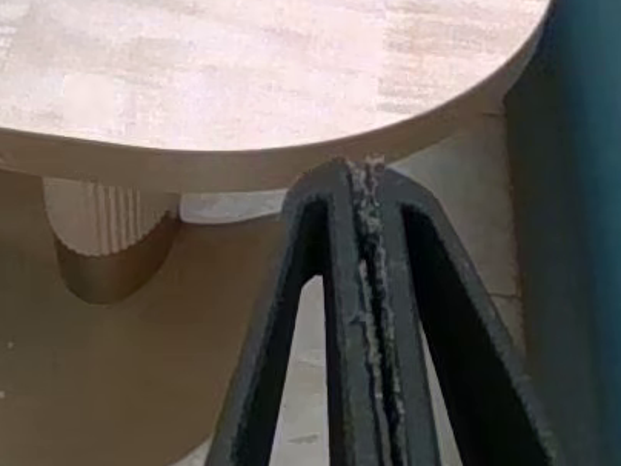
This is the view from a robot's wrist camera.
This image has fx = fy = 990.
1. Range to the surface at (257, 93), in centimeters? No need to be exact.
34 centimeters.
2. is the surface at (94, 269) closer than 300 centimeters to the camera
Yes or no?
Yes.
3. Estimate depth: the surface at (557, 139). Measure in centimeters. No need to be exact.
92 centimeters.
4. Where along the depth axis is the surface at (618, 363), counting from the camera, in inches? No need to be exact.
28 inches.
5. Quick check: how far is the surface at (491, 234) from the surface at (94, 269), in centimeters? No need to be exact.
48 centimeters.
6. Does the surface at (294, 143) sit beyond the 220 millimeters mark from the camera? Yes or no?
Yes.
